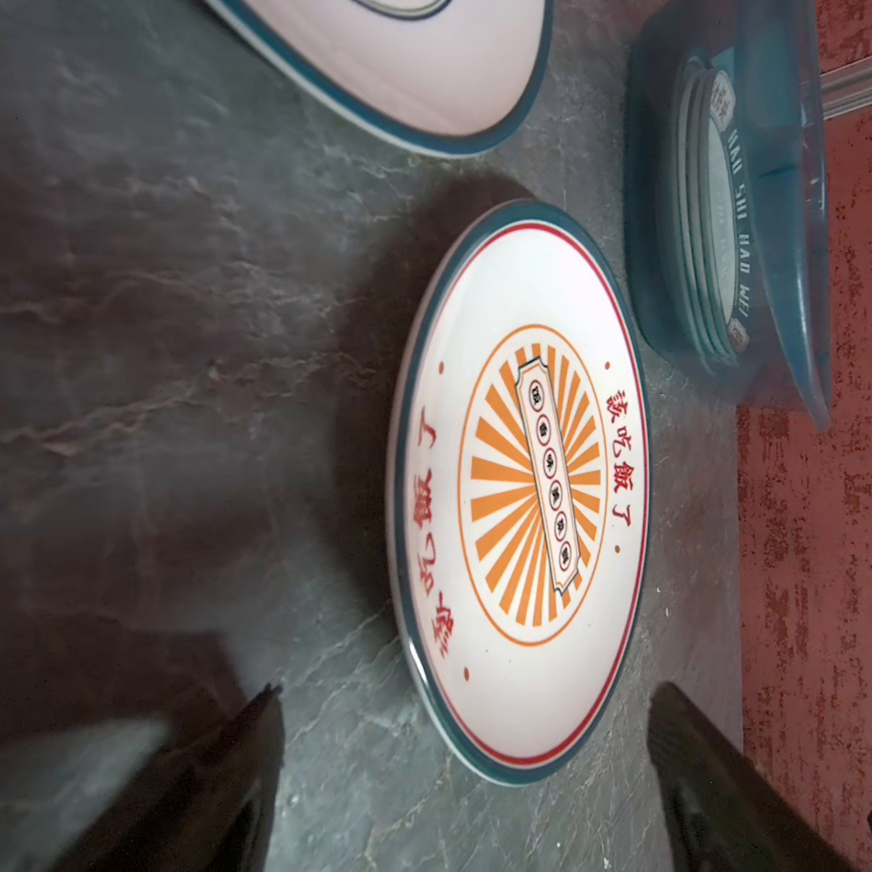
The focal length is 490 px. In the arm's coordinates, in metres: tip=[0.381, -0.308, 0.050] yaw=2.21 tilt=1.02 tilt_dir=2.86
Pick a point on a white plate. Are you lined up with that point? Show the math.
White plate: pixel (513, 528)
Going straight down, the gripper lands at: (334, 670)
Offset right in the image ≈ 0.069 m
Offset up in the image ≈ 0.026 m
Image right, in the arm's axes = (cos(yaw), sin(yaw)) = (cos(2.21), sin(2.21)) = (-0.597, 0.803)
Image up, in the arm's axes = (-sin(yaw), cos(yaw)) = (-0.803, -0.597)
Move = offset right × image right + offset up × image up = 0.069 × (-0.597, 0.803) + 0.026 × (-0.803, -0.597) = (-0.062, 0.040) m
Goal = tip + move = (0.381, -0.308) + (-0.062, 0.040) = (0.319, -0.268) m
Distance to move = √((-0.062)² + 0.040²) = 0.074 m
Lined up (within 0.02 m)? 0.074 ≥ 0.02, so no
